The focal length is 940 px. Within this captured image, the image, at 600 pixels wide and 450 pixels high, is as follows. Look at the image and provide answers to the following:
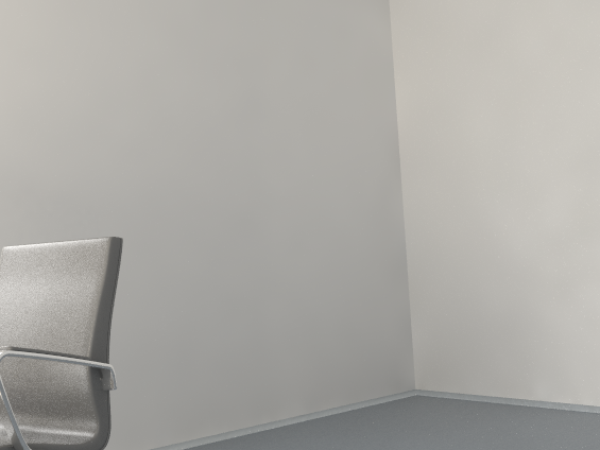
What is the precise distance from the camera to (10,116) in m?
4.21

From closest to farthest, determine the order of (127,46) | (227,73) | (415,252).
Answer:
(127,46), (227,73), (415,252)

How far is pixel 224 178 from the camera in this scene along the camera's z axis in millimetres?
5001

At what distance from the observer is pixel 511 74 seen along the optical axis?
530 cm

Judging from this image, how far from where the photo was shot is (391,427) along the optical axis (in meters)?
4.91

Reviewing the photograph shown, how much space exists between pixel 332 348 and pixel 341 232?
2.23 ft

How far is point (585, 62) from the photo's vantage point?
4959 millimetres

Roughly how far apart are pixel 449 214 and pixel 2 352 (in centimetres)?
380

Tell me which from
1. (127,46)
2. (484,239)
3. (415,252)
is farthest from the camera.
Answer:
(415,252)

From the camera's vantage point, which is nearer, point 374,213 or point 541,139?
point 541,139

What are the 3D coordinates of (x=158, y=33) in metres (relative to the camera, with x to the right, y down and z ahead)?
(-0.71, -0.97, 4.78)

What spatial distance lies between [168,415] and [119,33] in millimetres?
1907

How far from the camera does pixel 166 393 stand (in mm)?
4670

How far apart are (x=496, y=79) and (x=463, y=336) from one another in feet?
4.96

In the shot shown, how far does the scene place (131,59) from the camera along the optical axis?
4661 mm

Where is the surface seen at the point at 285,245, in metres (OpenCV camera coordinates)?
(-0.08, 0.12, 5.26)

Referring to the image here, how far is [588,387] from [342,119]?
6.74 feet

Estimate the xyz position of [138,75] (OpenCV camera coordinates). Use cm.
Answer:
(-80, -74, 468)

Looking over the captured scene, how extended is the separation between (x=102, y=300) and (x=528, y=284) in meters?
3.24

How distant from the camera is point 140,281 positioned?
4613 millimetres

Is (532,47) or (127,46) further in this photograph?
(532,47)

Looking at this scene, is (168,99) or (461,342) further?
(461,342)

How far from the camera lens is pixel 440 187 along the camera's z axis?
5704mm
